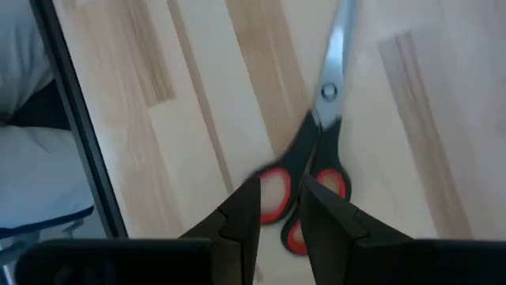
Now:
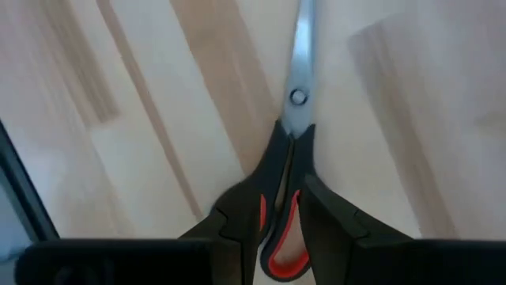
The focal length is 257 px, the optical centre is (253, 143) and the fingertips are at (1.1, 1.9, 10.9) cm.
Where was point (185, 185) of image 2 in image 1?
[222, 162]
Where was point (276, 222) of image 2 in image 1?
[297, 202]
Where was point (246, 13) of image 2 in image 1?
[289, 14]
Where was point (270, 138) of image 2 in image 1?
[301, 126]
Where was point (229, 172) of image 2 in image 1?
[262, 154]
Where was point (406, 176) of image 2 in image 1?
[423, 173]
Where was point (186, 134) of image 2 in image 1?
[228, 117]
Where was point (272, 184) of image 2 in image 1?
[298, 168]
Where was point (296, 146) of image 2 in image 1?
[322, 137]
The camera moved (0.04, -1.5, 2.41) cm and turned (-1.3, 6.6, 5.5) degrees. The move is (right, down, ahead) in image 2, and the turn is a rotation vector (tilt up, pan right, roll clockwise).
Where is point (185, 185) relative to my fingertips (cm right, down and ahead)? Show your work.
In image 1: (222, 162)
Lens distortion: small
With the camera's turn undone = (222, 162) rotated by (1.3, -6.6, -5.5) degrees = (193, 161)
Parallax in y = 161 - 185 = -24 px
Pixels from centre = 161 - 143 = 18 px
Depth = (focal length × move down - pixels from centre × move ahead) / parallax = (257 × (-1.5) - 18 × 2.41) / (-24) = (-385.5 - 43.38) / (-24) = -428.88 / (-24) = 17.9 cm
Right of the camera = (x - centre x) × depth / focal length = (185 - 253) × 17.9 / 257 = -4.7 cm
Down from the camera = (y - centre y) × depth / focal length = (185 - 143) × 17.9 / 257 = 2.9 cm
Offset = (right, down, depth) - fingertips = (-4.7, 2.9, 17.9) - (1.1, 1.9, 10.9) = (-5.8, 1.0, 7.0) cm
Is that point where the fingertips would close? no
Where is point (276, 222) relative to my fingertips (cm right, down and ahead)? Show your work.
In image 1: (297, 202)
Lens distortion: small
With the camera's turn undone = (297, 202) rotated by (1.3, -6.6, -5.5) degrees = (272, 192)
Parallax in y = 192 - 222 = -30 px
Pixels from centre = 192 - 143 = 49 px
Depth = (focal length × move down - pixels from centre × move ahead) / parallax = (257 × (-1.5) - 49 × 2.41) / (-30) = (-385.5 - 118.09) / (-30) = -503.59 / (-30) = 16.8 cm
Right of the camera = (x - centre x) × depth / focal length = (276 - 253) × 16.8 / 257 = 1.5 cm
Down from the camera = (y - centre y) × depth / focal length = (222 - 143) × 16.8 / 257 = 5.2 cm
Offset = (right, down, depth) - fingertips = (1.5, 5.2, 16.8) - (1.1, 1.9, 10.9) = (0.4, 3.3, 5.9) cm
Is that point where the fingertips would close? no
